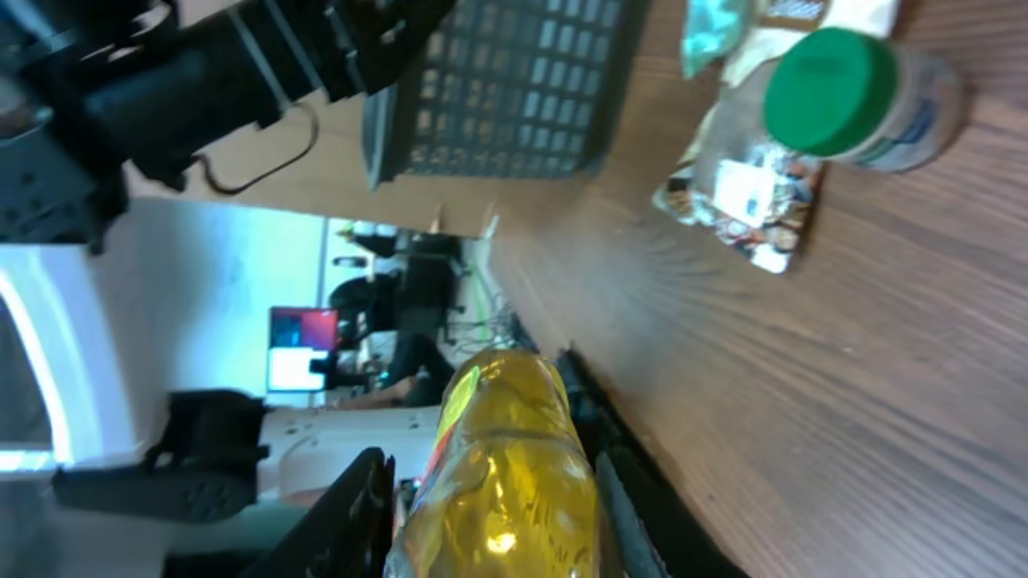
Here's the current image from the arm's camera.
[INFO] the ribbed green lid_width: 0.067 meters
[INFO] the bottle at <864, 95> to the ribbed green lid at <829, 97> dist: 0.020 meters
